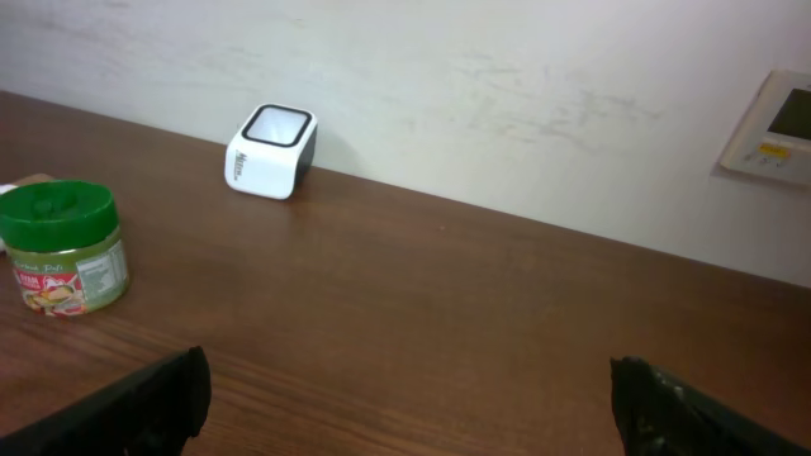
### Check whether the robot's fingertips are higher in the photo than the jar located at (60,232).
No.

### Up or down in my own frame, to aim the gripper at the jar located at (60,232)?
Down.

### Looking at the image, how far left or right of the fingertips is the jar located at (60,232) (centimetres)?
Left 23.1 cm.

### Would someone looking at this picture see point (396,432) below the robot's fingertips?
Yes.

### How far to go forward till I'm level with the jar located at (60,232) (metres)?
0.174 m.

